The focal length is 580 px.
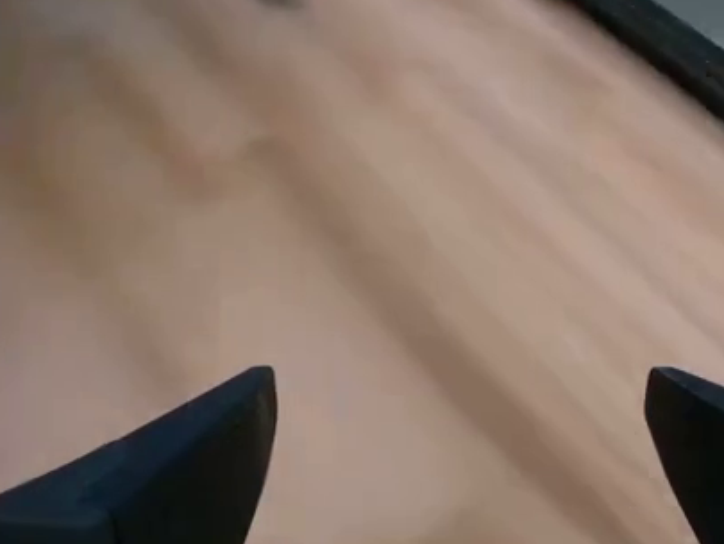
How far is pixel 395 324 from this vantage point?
345mm

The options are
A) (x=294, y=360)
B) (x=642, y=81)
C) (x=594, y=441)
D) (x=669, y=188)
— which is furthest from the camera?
(x=642, y=81)

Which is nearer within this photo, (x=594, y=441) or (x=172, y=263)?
(x=594, y=441)

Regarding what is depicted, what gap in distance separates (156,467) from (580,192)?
0.358 m

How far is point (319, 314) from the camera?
0.352m

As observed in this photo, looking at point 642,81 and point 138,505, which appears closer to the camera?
point 138,505

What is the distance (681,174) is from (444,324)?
197 millimetres

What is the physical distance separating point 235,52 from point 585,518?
1.303ft

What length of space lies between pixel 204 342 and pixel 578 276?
0.229 m

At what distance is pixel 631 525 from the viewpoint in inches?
11.19

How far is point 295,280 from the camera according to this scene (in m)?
0.364

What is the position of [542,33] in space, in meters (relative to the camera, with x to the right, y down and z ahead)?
(0.140, -0.184, 0.440)

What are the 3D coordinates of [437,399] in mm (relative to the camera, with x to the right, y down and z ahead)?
(43, 72, 323)

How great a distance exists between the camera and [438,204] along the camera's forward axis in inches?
14.93

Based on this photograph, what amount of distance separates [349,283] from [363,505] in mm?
129

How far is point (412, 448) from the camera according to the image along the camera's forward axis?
1.024 ft

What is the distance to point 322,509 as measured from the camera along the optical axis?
30.2cm

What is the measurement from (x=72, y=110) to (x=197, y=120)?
0.093 metres

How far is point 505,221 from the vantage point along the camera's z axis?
370 millimetres

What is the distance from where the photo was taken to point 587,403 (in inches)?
12.36

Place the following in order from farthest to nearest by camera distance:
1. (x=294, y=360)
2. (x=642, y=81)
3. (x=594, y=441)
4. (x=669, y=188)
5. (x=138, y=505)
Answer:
(x=642, y=81)
(x=669, y=188)
(x=294, y=360)
(x=594, y=441)
(x=138, y=505)

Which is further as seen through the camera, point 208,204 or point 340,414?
point 208,204

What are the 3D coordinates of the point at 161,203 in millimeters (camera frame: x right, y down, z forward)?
(-131, -45, 397)
